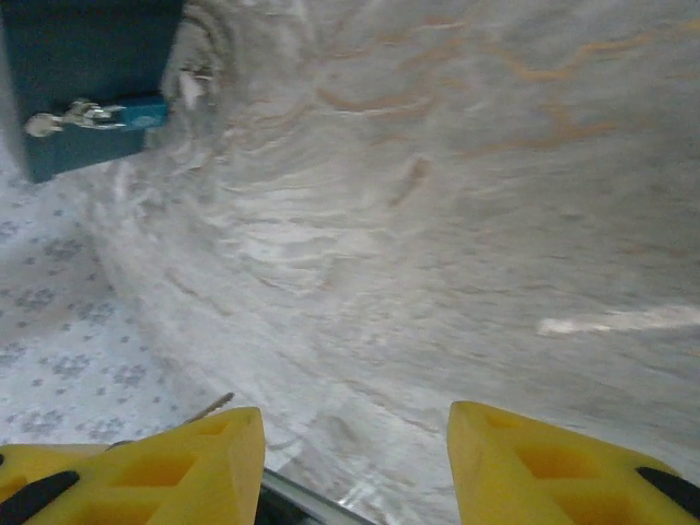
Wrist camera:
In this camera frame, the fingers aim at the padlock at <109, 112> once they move up.
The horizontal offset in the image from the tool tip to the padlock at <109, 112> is 135 millimetres left.
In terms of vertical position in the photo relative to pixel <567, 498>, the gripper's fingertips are further up.
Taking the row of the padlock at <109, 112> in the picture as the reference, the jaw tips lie below it.
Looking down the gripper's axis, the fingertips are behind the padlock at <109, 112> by 180 millimetres.
